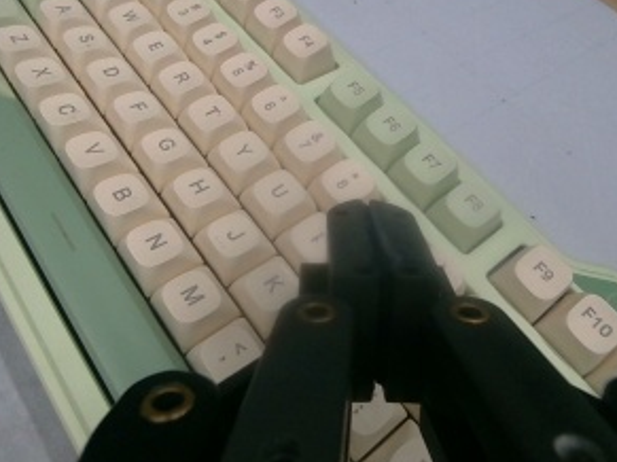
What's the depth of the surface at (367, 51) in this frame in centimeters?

23.4 cm

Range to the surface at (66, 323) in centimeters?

12.2 cm

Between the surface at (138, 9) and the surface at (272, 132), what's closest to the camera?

The surface at (272, 132)

